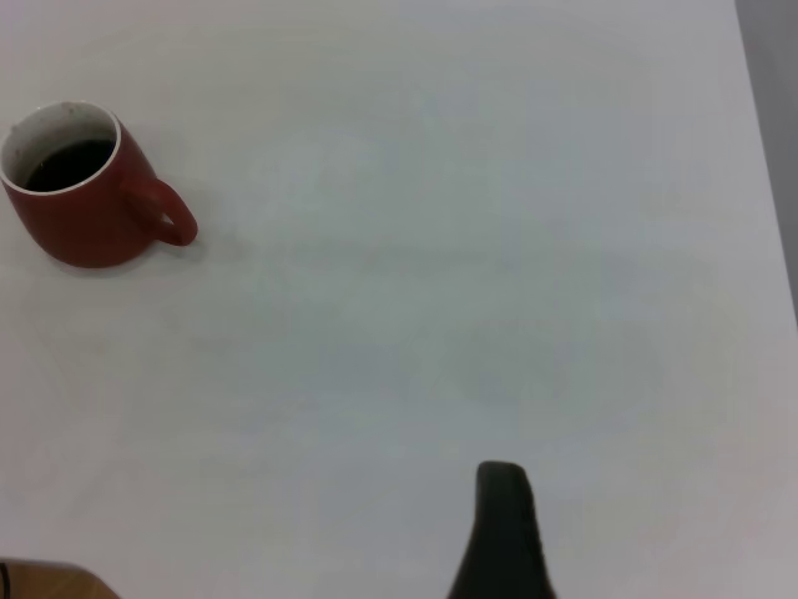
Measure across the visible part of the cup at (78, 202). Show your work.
Physical span ≈ 9.9 cm
Endpoints: (33, 239), (143, 152)
Span in pixels = √((143 − 33)² + (239 − 152)²) = 140 px
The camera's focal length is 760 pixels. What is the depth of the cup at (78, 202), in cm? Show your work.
Distance from the camera = focal length × physical span / span in pixels = 760 × 9.9 / 140 = 53.7 cm
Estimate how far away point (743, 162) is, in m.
0.609
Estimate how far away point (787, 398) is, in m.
0.511
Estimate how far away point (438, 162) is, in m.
0.604
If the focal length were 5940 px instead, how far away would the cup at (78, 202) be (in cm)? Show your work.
Distance from the camera = focal length × physical span / span in pixels = 5940 × 9.9 / 140 = 420.0 cm
